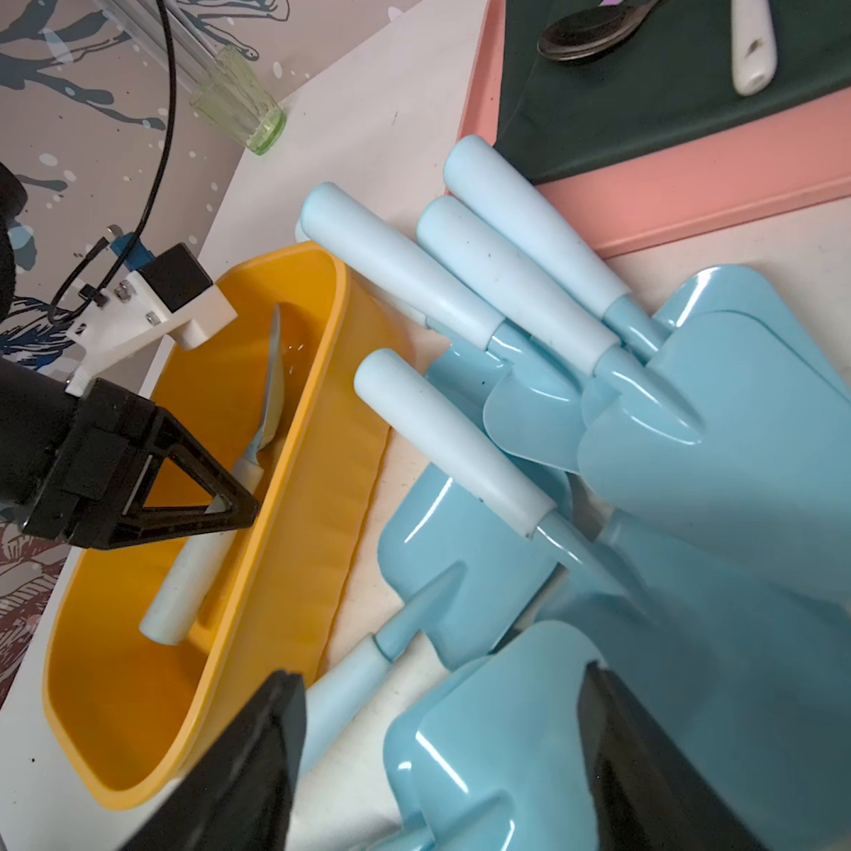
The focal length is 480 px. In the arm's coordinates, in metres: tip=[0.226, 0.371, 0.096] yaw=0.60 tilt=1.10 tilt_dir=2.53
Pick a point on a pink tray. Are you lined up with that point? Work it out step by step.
Pink tray: pixel (743, 184)
Where the gripper would land, going straight down: (563, 701)
Offset right in the picture: about 0.092 m
Offset up in the picture: about 0.168 m
Picture right, in the arm's axes = (cos(yaw), sin(yaw)) = (cos(0.60), sin(0.60)) = (0.825, 0.565)
Picture up, in the arm's axes = (-sin(yaw), cos(yaw)) = (-0.565, 0.825)
Move = offset right * picture right + offset up * picture up = 0.092 * (0.825, 0.565) + 0.168 * (-0.565, 0.825) = (-0.019, 0.191) m
Target = tip + move = (0.226, 0.371) + (-0.019, 0.191) = (0.207, 0.562) m
Distance to move = sqrt((-0.019)^2 + 0.191^2) = 0.192 m
Lined up (within 0.02 m)? 0.192 >= 0.02, so no
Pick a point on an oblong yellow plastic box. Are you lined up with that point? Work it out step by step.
Oblong yellow plastic box: pixel (143, 701)
Where the gripper would land, going straight down: (563, 701)
Offset right in the picture: about -0.220 m
Offset up in the picture: about 0.000 m
Picture right, in the arm's axes = (cos(yaw), sin(yaw)) = (cos(0.60), sin(0.60)) = (0.825, 0.565)
Picture up, in the arm's axes = (-sin(yaw), cos(yaw)) = (-0.565, 0.825)
Move = offset right * picture right + offset up * picture up = -0.220 * (0.825, 0.565) + 0.000 * (-0.565, 0.825) = (-0.181, -0.124) m
Target = tip + move = (0.226, 0.371) + (-0.181, -0.124) = (0.045, 0.247) m
Distance to move = sqrt((-0.181)^2 + (-0.124)^2) = 0.219 m
Lined up (within 0.02 m)? 0.219 >= 0.02, so no
